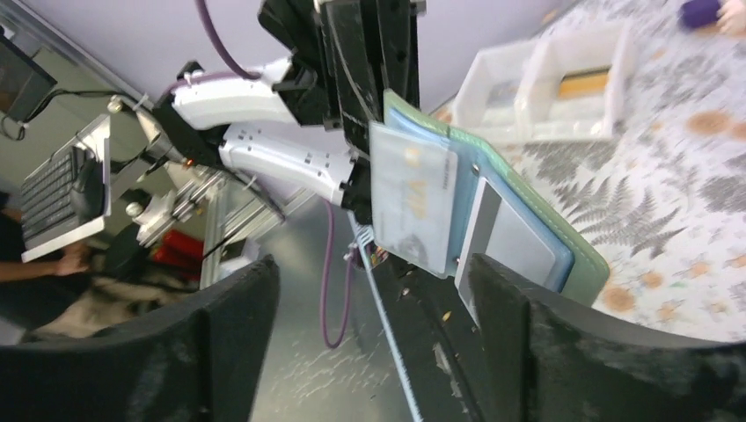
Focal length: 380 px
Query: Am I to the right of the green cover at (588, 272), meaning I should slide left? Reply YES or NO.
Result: NO
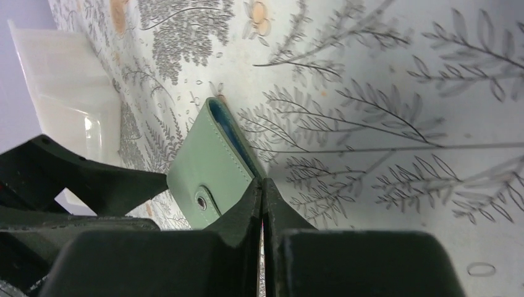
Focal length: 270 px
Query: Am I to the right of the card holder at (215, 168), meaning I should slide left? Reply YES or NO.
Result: YES
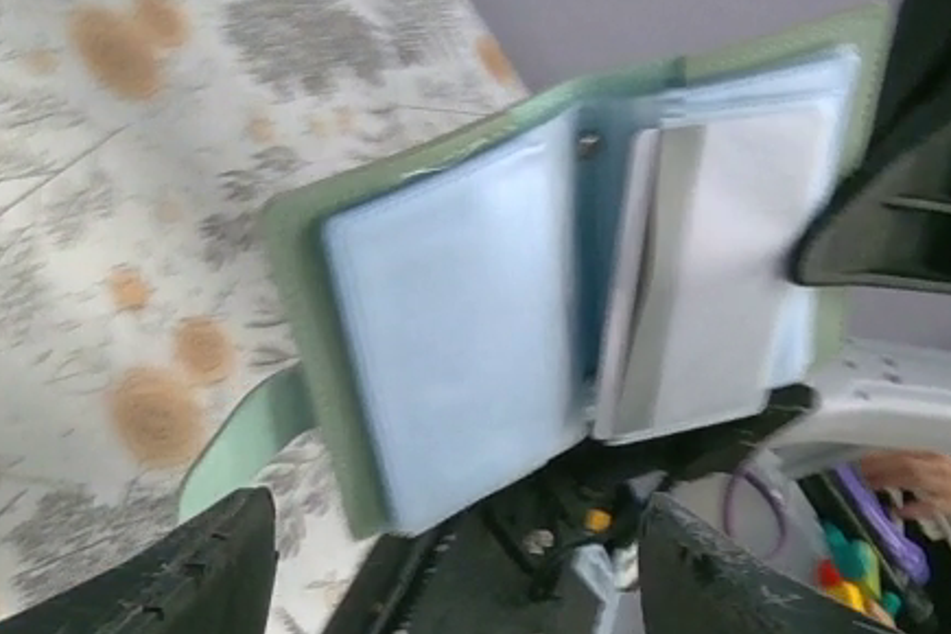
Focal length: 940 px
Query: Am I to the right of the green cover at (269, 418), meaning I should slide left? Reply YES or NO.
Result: YES
